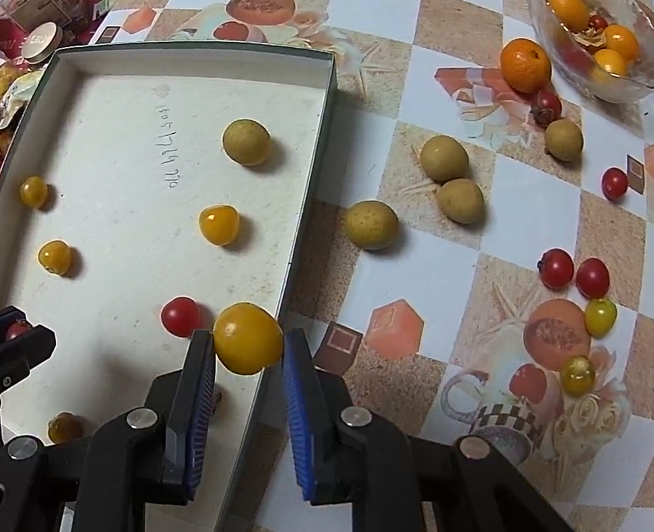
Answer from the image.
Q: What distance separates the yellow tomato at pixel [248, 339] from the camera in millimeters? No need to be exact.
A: Approximately 113 millimetres.
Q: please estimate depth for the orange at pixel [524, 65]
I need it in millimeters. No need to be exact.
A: Approximately 204 millimetres.
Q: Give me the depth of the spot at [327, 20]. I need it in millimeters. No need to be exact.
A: Approximately 241 millimetres.
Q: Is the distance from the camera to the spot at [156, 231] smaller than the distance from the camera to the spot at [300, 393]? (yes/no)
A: No.
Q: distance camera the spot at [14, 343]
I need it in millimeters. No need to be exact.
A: Approximately 132 millimetres.
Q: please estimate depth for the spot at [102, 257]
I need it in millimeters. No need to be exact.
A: Approximately 214 millimetres.
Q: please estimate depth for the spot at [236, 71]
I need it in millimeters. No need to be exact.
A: Approximately 226 millimetres.
